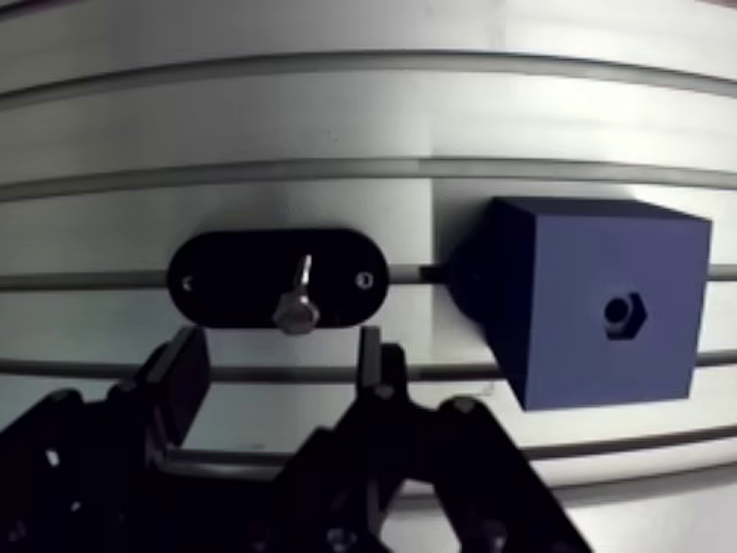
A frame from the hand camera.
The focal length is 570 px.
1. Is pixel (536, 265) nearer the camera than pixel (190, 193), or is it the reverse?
pixel (536, 265)
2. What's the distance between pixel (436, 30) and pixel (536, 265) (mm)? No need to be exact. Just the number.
121
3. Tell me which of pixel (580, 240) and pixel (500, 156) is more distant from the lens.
pixel (500, 156)
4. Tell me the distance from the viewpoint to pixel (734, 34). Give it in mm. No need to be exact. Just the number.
232
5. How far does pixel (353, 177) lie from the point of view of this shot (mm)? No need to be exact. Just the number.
258
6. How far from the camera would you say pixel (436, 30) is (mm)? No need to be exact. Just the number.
238
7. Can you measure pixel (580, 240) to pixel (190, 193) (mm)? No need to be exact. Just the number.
175
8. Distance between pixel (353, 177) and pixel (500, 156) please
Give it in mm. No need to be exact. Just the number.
69
